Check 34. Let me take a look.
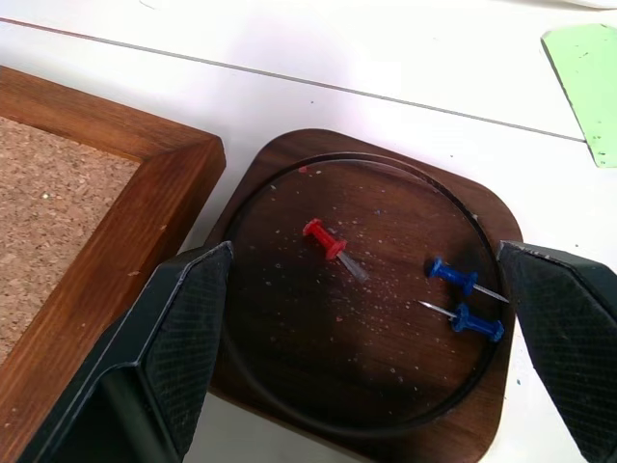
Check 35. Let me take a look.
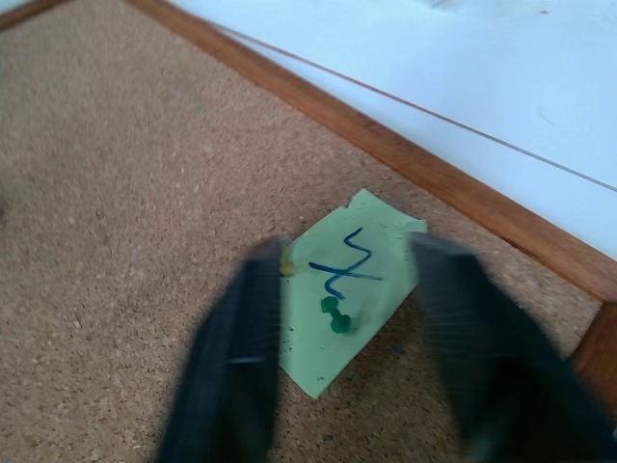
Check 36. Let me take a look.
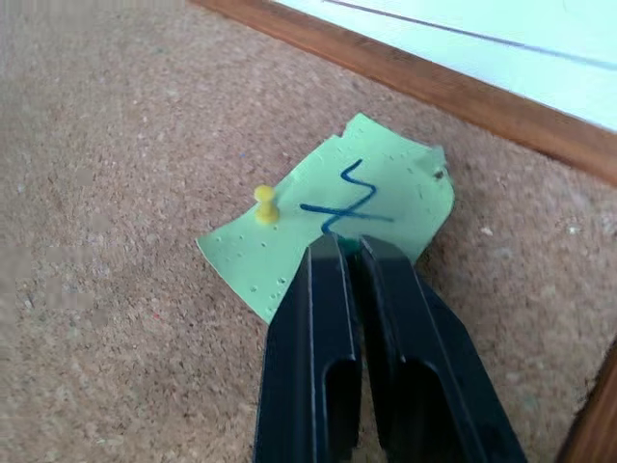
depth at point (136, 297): 11.5 centimetres
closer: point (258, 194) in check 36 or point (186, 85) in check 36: point (258, 194) in check 36
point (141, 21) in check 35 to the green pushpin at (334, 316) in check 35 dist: 23.9 centimetres
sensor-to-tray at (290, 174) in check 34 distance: 13.0 centimetres
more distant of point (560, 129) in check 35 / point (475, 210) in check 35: point (560, 129) in check 35
